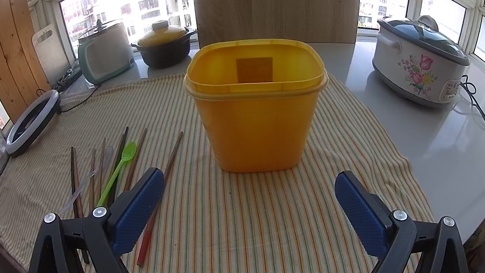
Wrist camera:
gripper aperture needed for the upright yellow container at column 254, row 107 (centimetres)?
~11.6 centimetres
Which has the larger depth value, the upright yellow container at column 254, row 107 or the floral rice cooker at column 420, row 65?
the floral rice cooker
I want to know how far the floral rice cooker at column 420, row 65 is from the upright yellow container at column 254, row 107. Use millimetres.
~377 millimetres
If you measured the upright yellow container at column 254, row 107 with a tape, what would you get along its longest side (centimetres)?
~17.3 centimetres
